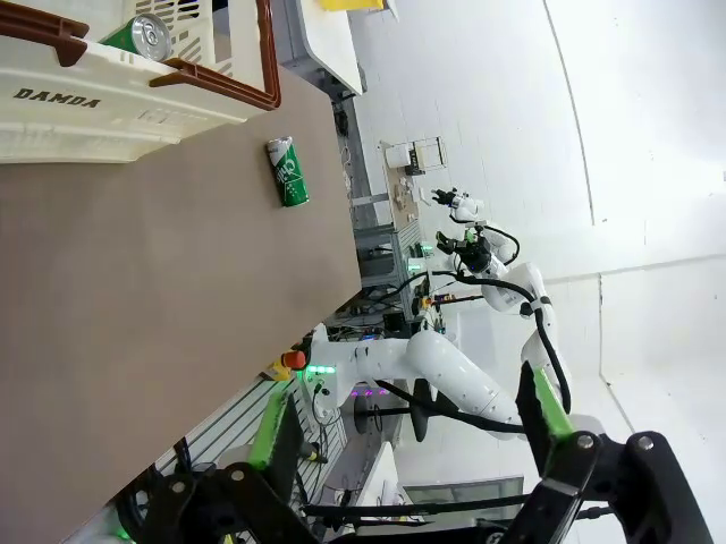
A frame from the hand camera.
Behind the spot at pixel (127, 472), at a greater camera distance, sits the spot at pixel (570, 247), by 12.5 feet.
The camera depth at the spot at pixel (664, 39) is 10.5 feet.
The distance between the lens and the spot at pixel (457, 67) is 12.8 feet.
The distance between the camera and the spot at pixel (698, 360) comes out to 13.5 feet.
